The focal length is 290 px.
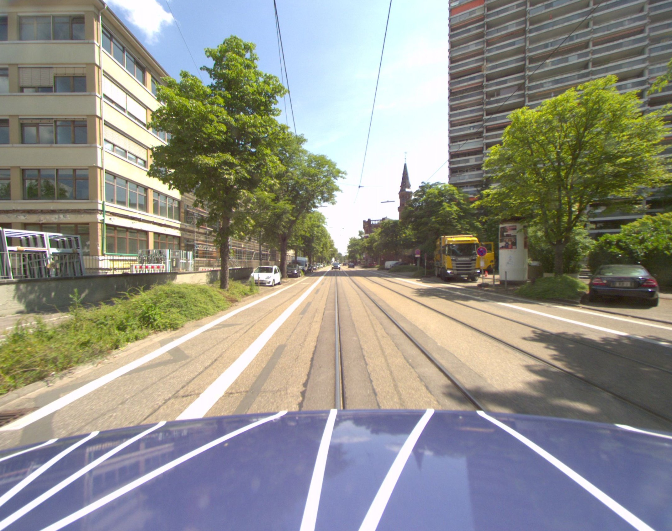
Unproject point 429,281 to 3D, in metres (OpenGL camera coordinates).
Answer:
(8.36, -1.47, -25.49)

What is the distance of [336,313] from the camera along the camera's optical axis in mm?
9709

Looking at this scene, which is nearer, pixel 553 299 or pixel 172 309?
pixel 172 309

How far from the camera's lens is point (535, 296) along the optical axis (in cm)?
1257

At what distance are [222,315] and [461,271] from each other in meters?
18.3

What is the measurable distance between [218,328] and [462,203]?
29.5m

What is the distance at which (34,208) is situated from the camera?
2138 centimetres

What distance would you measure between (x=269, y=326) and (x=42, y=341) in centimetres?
429

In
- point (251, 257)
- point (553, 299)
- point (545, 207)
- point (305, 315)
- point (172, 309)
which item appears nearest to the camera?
point (172, 309)

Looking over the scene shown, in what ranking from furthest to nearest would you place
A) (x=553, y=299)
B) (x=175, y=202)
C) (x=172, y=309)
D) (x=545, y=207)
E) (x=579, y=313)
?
(x=175, y=202)
(x=545, y=207)
(x=553, y=299)
(x=579, y=313)
(x=172, y=309)

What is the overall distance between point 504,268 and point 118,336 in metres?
19.4

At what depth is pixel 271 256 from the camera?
244 ft

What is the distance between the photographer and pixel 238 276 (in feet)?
84.3

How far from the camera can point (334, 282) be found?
23.5 metres

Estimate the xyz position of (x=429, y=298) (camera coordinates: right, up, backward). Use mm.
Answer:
(4402, -1544, -13459)

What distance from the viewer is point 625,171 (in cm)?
1210

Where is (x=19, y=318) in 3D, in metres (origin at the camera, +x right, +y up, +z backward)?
(-8.89, -1.49, -7.96)

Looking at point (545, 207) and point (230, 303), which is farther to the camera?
point (545, 207)

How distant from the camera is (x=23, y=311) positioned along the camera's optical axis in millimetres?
8034

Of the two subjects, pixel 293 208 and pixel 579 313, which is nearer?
pixel 579 313

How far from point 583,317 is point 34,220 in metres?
33.2

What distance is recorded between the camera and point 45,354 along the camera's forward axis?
4.27 m

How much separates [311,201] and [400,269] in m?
23.3
